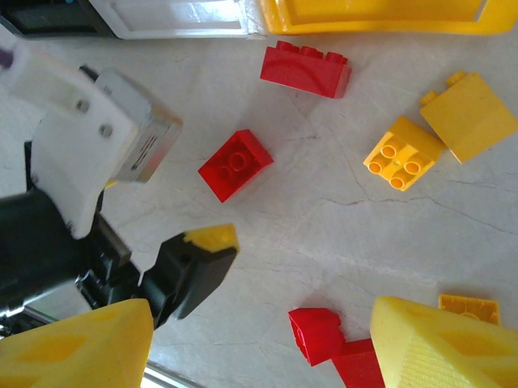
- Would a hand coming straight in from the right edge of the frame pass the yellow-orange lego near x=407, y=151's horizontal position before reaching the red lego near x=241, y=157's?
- yes
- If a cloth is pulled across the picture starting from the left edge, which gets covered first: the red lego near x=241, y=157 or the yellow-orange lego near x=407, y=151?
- the red lego
